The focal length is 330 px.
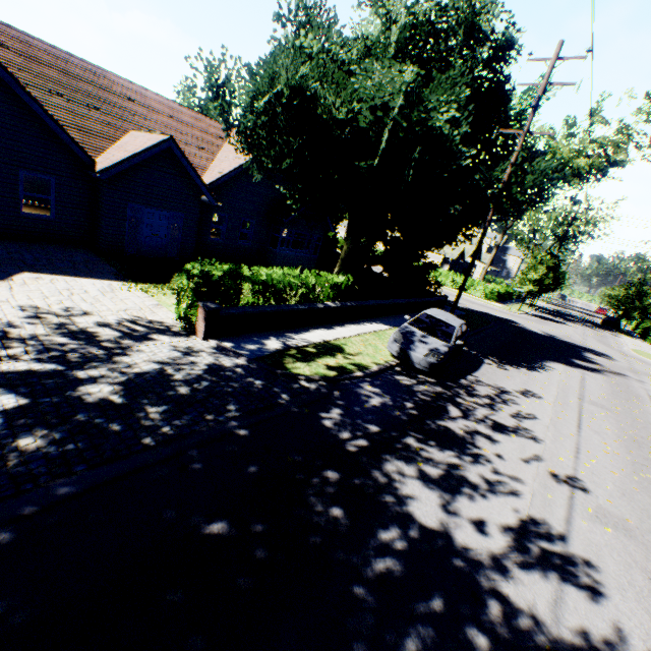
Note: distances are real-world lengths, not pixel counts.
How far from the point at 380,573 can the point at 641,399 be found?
17459 millimetres

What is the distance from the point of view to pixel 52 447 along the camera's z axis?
4.41m

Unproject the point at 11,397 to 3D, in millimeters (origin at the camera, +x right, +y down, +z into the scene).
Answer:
(-4862, 1111, 5043)

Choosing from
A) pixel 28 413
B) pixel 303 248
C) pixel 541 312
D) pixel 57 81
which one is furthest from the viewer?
pixel 541 312

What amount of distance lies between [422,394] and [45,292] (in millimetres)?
10834

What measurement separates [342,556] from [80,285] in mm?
10639

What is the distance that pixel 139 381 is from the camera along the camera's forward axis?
622 cm

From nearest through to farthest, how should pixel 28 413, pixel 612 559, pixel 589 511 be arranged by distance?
pixel 28 413 → pixel 612 559 → pixel 589 511

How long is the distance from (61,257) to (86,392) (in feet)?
30.5

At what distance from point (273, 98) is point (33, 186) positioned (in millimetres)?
17842

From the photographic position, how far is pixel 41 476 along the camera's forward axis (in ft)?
13.1

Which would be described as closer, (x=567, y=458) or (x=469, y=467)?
(x=469, y=467)

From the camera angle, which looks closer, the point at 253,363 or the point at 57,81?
the point at 253,363

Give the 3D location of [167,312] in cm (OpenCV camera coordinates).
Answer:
(-478, -38, 984)

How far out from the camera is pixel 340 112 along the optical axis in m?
11.3

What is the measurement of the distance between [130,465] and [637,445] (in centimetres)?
1329

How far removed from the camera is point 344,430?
6570 mm

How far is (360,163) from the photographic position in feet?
38.6

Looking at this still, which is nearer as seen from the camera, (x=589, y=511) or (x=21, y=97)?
(x=589, y=511)

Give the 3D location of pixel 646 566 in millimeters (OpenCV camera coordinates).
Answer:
(5249, 3935, 5324)

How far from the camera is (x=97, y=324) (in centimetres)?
800

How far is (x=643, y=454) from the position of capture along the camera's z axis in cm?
931

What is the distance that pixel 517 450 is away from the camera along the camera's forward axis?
7.69m
